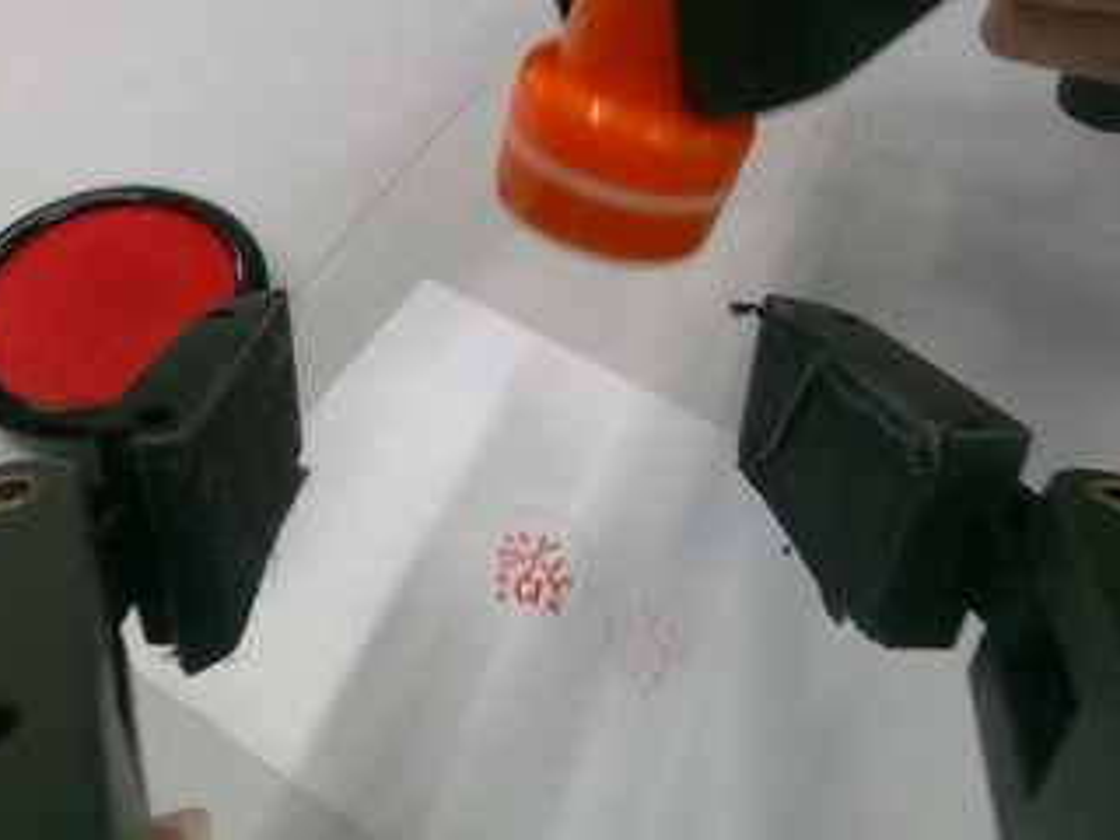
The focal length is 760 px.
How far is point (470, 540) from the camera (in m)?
0.15
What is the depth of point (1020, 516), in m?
0.07
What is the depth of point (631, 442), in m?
0.16
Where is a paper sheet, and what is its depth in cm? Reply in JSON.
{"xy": [547, 659], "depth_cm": 14.0}
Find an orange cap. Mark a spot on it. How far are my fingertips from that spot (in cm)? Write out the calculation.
Where the fingertips would meet: at (506, 387), depth ≈ 10.8 cm
Orange cap: at (617, 166), depth ≈ 7.5 cm
Forward = object depth - fingertip depth = 7.5 - 10.8 = -3.3 cm
Right of the fingertips ≈ 1.0 cm
Down from the fingertips ≈ -2.0 cm
Straight-line distance = √(forward² + right² + down²) = √((-3.3)² + 1.0² + (-2.0)²) = 4.0 cm
